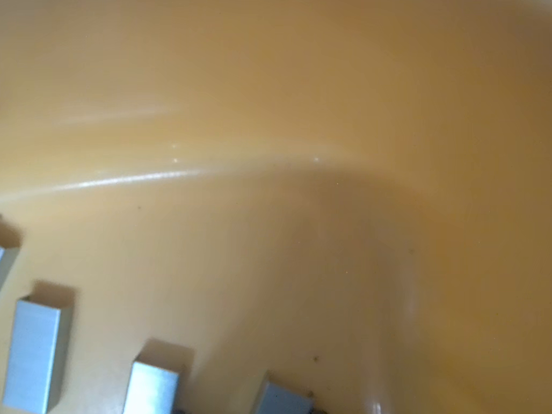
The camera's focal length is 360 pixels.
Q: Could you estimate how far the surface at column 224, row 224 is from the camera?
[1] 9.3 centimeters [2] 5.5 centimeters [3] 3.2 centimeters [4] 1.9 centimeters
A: 1
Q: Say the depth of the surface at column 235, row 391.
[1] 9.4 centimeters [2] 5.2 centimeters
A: 1
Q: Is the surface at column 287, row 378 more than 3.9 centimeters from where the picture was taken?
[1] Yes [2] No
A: 1
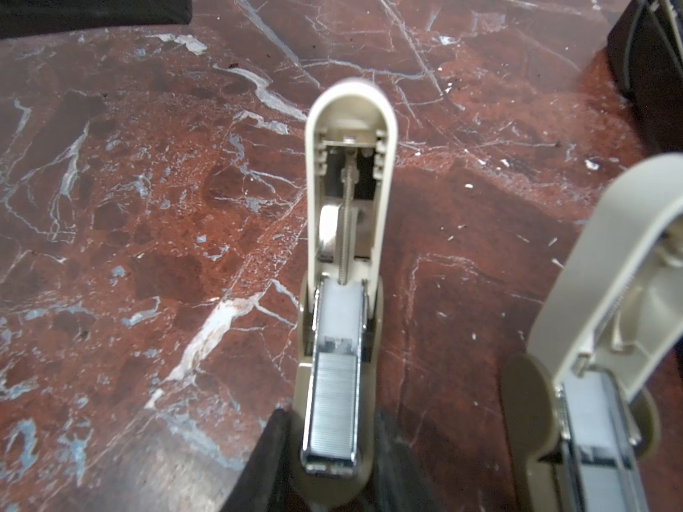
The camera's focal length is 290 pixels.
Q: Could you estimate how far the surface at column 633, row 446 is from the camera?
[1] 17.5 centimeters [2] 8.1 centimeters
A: 2
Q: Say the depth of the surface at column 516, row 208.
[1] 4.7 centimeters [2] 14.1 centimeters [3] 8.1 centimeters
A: 2
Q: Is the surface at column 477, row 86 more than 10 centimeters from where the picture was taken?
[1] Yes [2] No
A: 1
